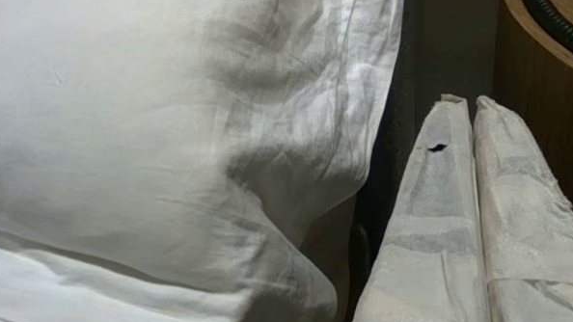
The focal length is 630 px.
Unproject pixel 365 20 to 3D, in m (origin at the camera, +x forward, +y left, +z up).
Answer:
(0.444, -0.058, 0.100)

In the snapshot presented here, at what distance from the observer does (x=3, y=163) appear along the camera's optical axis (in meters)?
0.312

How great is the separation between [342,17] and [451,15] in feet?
1.336

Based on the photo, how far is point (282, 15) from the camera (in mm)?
391

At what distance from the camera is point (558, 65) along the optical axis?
0.385 meters

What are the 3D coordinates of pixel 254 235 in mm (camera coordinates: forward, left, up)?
(314, 13, -36)

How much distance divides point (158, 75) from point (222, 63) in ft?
0.111

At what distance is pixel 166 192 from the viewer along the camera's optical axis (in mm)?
301

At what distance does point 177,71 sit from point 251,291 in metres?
0.113

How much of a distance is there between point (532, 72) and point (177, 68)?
24.4cm

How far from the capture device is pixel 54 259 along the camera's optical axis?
1.036 ft

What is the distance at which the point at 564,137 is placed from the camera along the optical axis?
1.315 feet

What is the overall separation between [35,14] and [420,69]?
0.613 metres

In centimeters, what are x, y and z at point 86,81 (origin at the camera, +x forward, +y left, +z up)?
(31.8, 9.1, 3.8)

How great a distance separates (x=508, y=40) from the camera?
448 millimetres

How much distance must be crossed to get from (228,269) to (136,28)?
0.129 metres

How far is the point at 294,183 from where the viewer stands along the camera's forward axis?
0.359 metres

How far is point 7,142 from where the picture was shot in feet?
1.026

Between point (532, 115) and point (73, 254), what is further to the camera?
point (532, 115)
